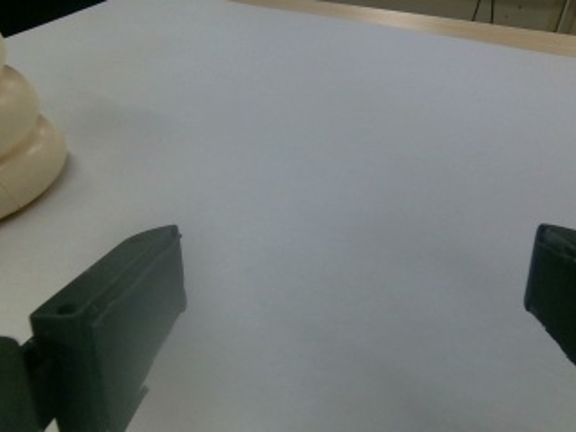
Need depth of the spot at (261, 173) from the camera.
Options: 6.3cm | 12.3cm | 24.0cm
24.0cm
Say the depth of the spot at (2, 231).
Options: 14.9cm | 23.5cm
23.5cm
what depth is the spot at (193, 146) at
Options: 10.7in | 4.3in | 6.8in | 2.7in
10.7in
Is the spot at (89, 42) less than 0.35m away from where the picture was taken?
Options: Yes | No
No
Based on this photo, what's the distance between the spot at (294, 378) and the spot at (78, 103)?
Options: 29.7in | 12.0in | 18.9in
12.0in
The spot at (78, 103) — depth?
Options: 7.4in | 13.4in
13.4in
